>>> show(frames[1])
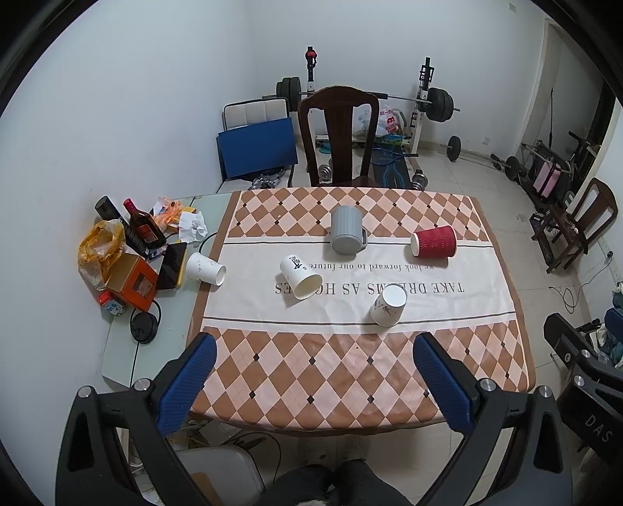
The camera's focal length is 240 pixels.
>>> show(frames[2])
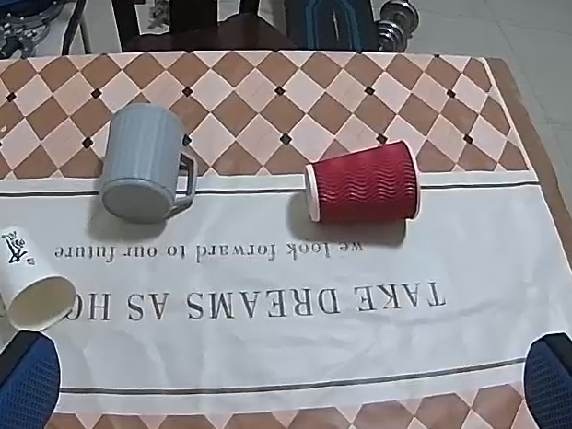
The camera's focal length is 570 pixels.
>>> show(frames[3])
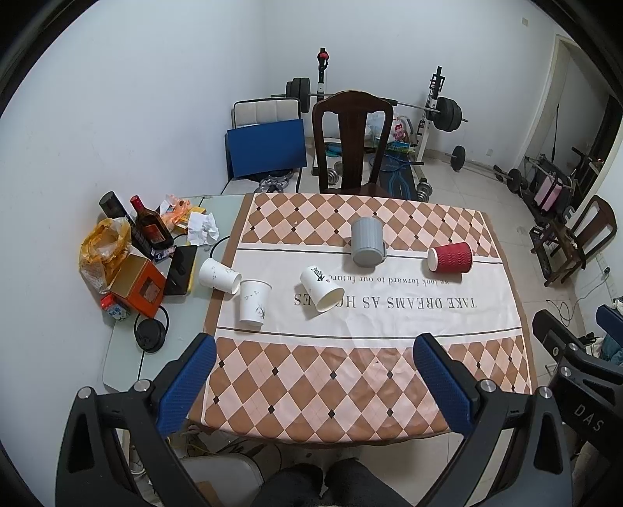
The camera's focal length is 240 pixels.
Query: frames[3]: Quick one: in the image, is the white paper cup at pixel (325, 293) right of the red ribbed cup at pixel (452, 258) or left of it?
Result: Left.
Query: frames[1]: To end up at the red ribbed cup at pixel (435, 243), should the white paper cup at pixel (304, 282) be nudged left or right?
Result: Right.
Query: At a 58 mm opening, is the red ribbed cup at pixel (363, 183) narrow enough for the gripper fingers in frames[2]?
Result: Nope.
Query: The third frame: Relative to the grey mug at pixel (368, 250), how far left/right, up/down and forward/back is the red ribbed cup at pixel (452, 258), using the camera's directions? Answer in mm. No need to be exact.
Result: 227 mm right, then 15 mm down, then 9 mm back.
